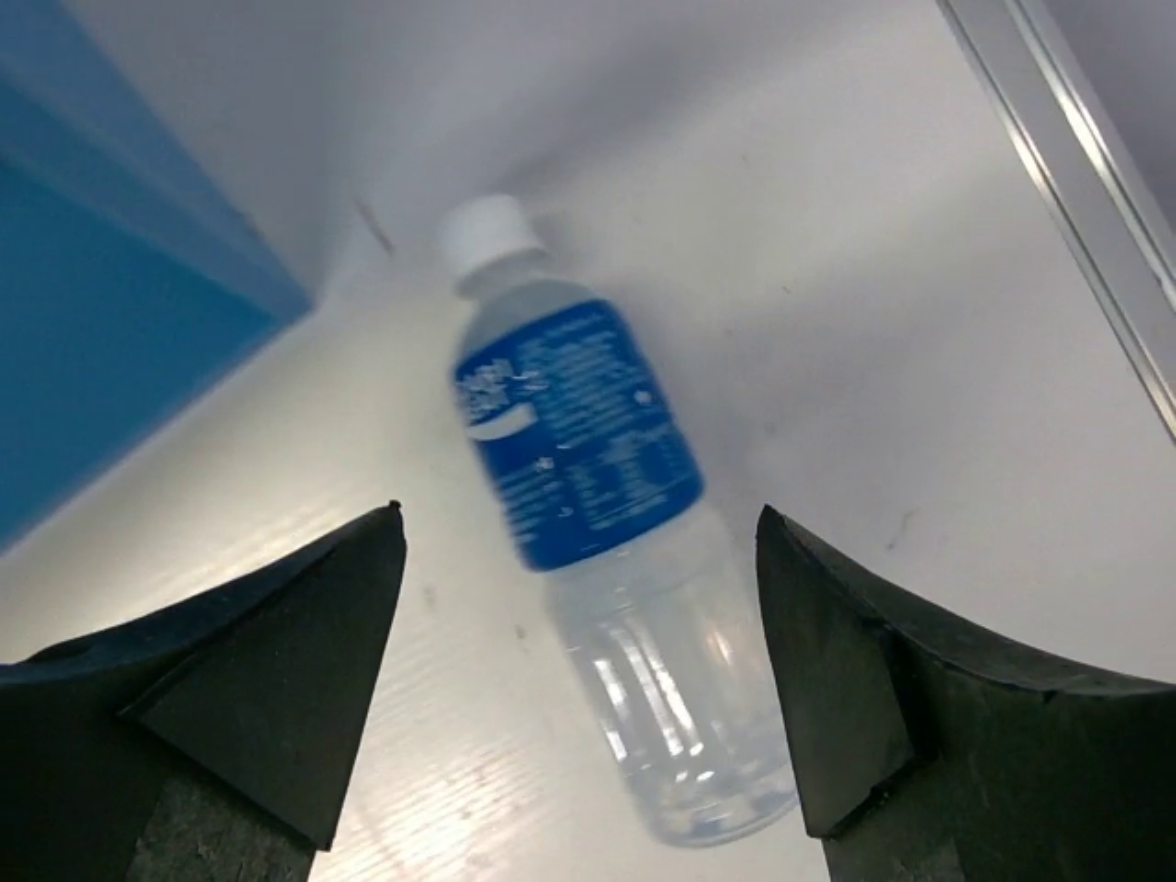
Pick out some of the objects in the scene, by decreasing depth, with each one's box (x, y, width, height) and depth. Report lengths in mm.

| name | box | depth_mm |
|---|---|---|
| blue box | [0, 0, 309, 548] | 243 |
| clear plastic bottle | [441, 197, 355, 650] | 210 |

